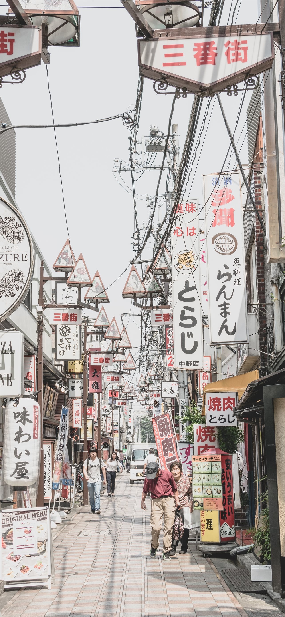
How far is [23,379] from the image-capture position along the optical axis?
40.4 ft

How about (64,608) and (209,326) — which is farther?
(209,326)

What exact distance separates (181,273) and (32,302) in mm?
9709

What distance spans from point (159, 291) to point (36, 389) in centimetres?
499

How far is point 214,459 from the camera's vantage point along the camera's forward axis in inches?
508

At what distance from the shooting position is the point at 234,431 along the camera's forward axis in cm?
1493

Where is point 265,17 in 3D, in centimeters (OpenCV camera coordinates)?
(224, -531, 1142)

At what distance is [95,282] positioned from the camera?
2412cm

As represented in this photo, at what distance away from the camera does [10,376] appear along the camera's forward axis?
12.1 metres

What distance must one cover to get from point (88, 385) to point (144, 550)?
24162 mm

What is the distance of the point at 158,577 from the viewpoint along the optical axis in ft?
33.9

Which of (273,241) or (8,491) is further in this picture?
(8,491)

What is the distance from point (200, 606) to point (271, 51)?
700cm

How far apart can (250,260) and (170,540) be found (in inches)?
330

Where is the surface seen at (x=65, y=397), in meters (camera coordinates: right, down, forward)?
(-3.73, 4.34, 30.36)

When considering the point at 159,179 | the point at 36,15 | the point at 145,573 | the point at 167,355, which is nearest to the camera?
the point at 36,15

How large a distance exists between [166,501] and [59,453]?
948 cm

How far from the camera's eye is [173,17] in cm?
677

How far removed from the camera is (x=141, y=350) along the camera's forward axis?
142 feet

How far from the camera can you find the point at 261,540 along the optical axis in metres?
10.2

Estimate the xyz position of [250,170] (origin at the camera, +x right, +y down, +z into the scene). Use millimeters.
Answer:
(2719, -3462, 15750)

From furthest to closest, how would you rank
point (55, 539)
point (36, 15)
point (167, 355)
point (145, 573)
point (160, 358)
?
point (160, 358)
point (167, 355)
point (55, 539)
point (145, 573)
point (36, 15)

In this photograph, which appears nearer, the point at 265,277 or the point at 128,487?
the point at 265,277
